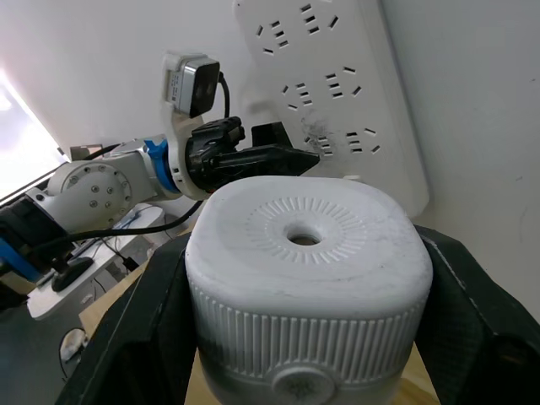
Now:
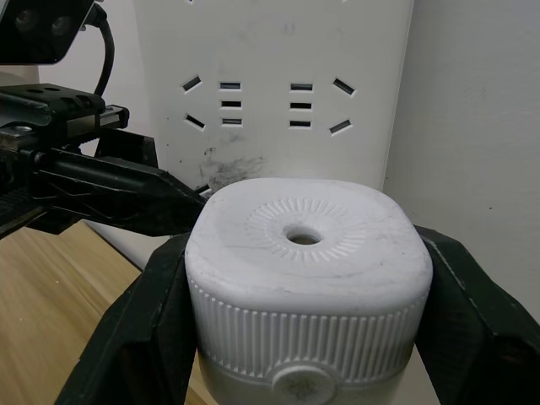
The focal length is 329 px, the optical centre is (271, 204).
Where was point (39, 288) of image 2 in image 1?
hidden
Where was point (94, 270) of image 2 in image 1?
hidden
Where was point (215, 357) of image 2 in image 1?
on the gripper
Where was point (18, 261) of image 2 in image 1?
hidden
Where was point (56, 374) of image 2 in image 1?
hidden
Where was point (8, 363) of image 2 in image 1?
hidden
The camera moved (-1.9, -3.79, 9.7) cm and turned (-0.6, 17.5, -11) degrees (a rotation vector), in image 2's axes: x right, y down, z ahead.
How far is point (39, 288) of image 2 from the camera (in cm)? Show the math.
In image 1: hidden, so can't triangulate
Depth ≈ 42.3 cm
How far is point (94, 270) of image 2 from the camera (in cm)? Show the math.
In image 1: hidden, so can't triangulate
Depth ≈ 44.7 cm
